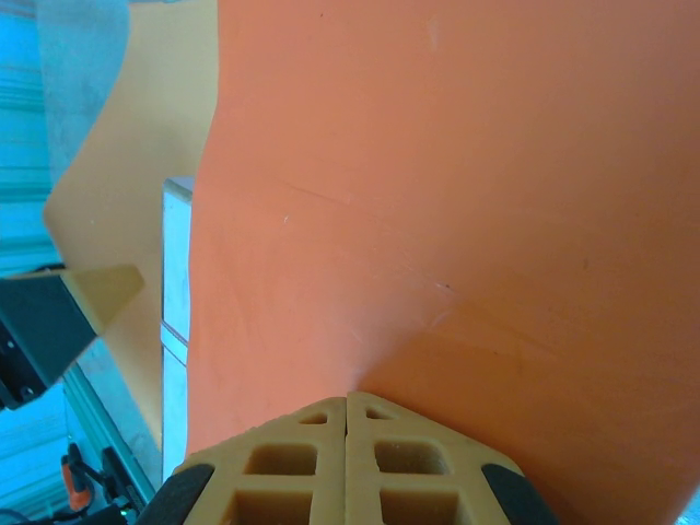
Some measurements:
> How far is the spot at pixel (657, 409) from the spot at pixel (354, 205), in inches? Round it. Number only.
2
> distance camera the spot at pixel (291, 155)
Give it in inches. Round it. Number only.
4
> the spot at pixel (453, 388) further from lens than the spot at pixel (152, 133)
(yes/no)
No.
> Of the two, the spot at pixel (354, 205) and the spot at pixel (657, 409), which is closest to the camera?
spot at pixel (657, 409)
> the depth at the spot at pixel (384, 92), in inches? Round it. Number only.
3
